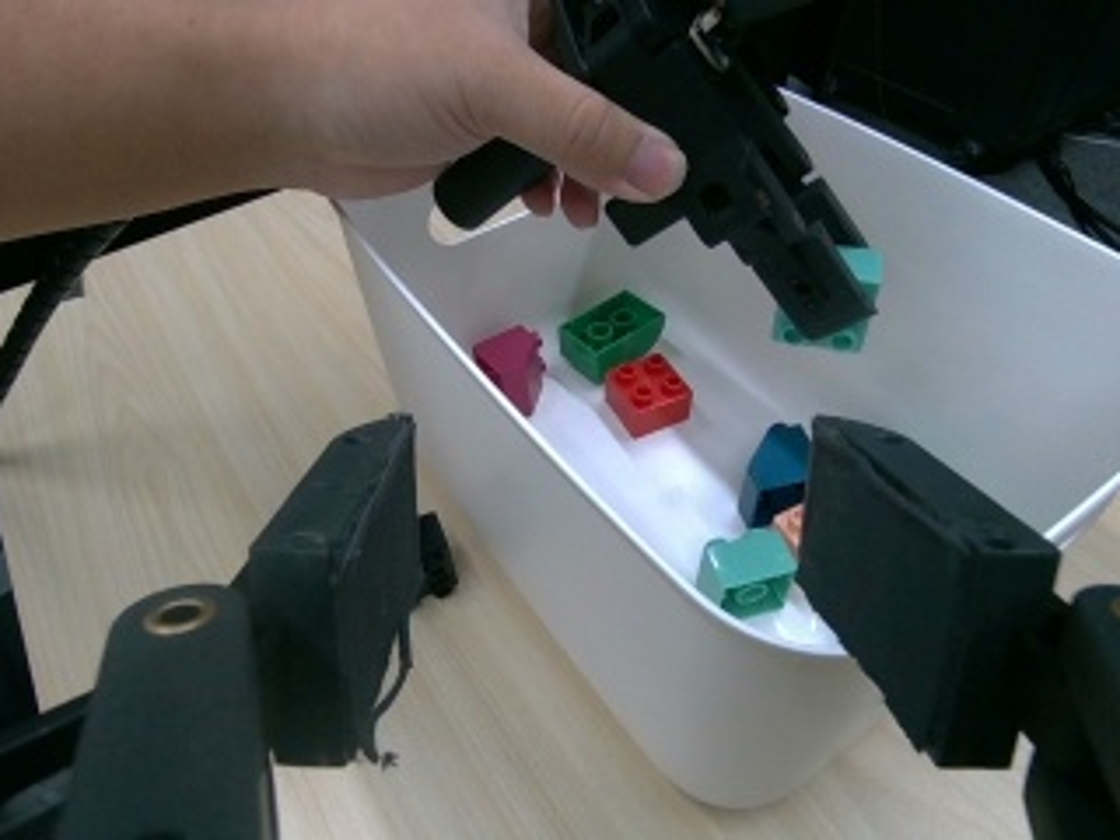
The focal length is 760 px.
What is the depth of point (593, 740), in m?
0.283
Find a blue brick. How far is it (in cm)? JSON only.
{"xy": [775, 470], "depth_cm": 31.7}
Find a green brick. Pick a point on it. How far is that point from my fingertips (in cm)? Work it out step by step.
Where the fingertips would meet: pixel (604, 463), depth: about 11.2 cm
Green brick: pixel (610, 330), depth: about 39.1 cm
Forward = object depth - fingertip depth = 39.1 - 11.2 = 27.9 cm
Right of the fingertips: about 2.5 cm
Down from the fingertips: about -5.2 cm
Straight-line distance = sqrt(forward^2 + right^2 + down^2) = sqrt(27.9^2 + 2.5^2 + (-5.2)^2) = 28.5 cm
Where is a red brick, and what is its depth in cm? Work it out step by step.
Location: (649, 390)
Opposite edges: (631, 360), (666, 429)
Apparent size = sqrt((666 - 631)^2 + (429 - 360)^2) = 77 px
Actual size: about 3.7 cm
Distance = focal length * actual size / apparent size = 760 * 3.7 / 77 = 36.5 cm
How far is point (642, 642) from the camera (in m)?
0.202
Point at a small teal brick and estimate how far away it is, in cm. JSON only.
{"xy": [747, 568], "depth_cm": 28.7}
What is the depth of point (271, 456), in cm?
38.3
